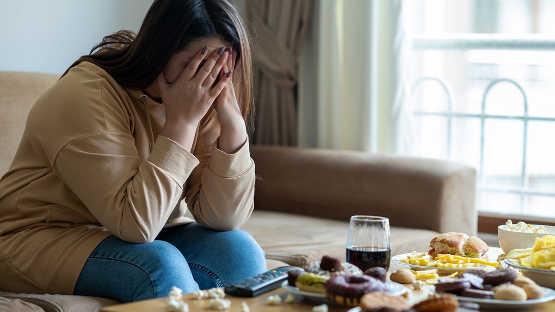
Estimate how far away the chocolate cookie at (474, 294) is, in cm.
205.4
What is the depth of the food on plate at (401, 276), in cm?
218.3
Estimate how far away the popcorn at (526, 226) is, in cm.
241.2
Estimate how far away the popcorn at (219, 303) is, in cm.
203.7
